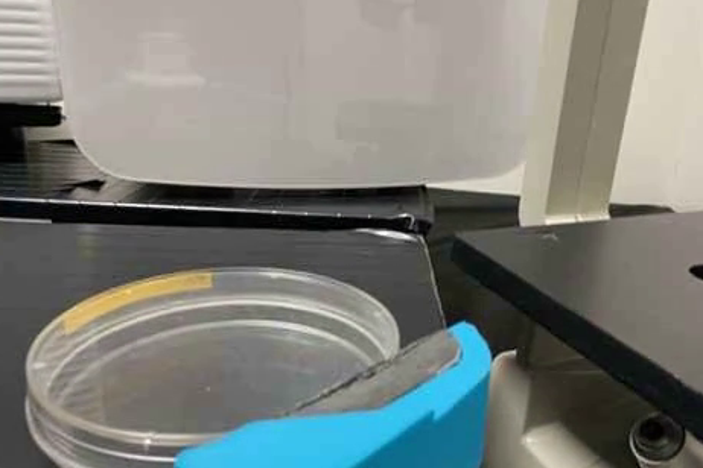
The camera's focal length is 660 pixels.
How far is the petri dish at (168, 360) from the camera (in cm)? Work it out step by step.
Real span: about 10.2 cm
Opposite edges: (34, 435), (330, 279)
Apparent span = sqrt((330 - 34)^2 + (435 - 279)^2) = 335 px
Depth = focal length * real span / apparent span = 660 * 10.2 / 335 = 20.1 cm
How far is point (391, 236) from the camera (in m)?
0.329
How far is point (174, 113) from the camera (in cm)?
36.6
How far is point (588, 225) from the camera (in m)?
0.287
